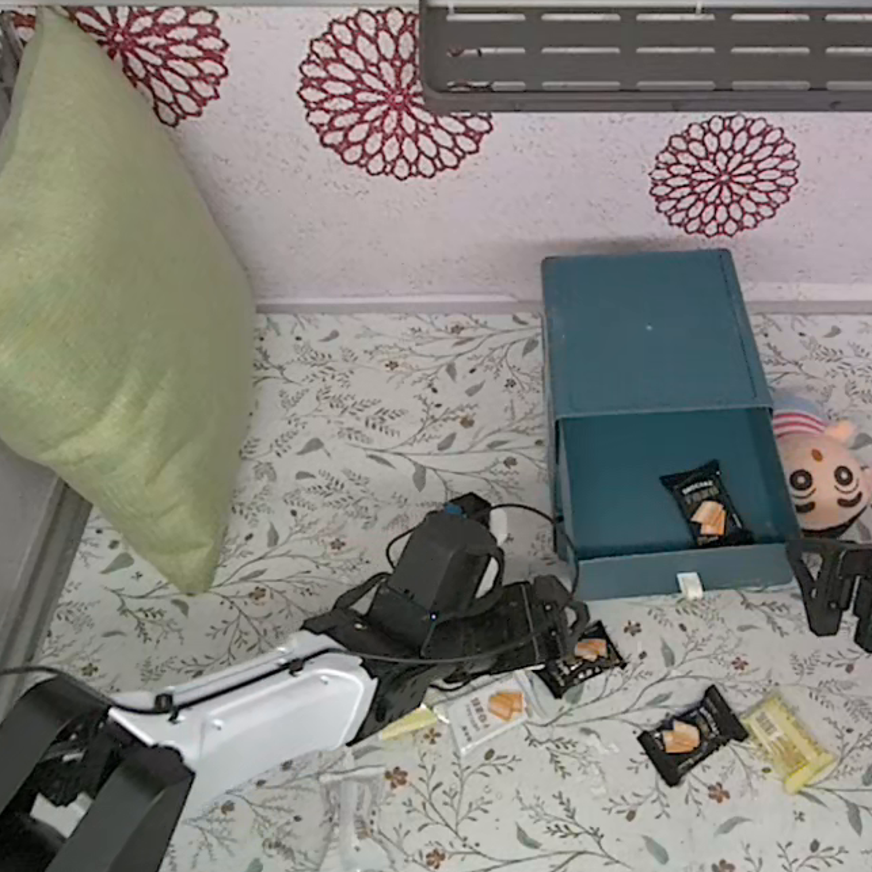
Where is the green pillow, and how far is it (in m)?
(124, 368), 0.858 m
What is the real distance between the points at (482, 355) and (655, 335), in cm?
33.6
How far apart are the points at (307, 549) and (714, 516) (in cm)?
42.8
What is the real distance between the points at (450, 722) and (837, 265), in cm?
73.2
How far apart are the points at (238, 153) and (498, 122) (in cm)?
29.1
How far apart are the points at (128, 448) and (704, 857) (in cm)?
59.7
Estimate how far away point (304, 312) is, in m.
1.24
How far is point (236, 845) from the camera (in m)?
0.84
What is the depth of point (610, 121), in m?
1.11
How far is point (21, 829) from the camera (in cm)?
47.8
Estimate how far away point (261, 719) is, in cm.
54.5
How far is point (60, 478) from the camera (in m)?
0.89
